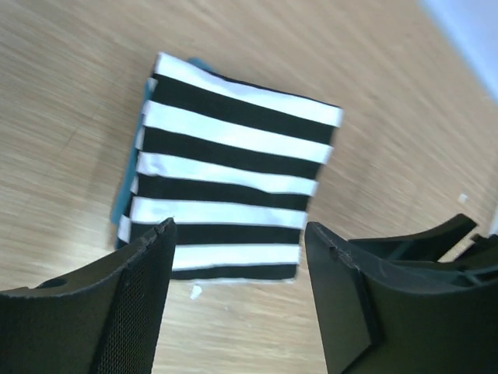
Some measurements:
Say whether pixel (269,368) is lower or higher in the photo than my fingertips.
lower
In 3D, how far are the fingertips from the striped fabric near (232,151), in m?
0.127 m
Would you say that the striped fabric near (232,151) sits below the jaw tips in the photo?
no
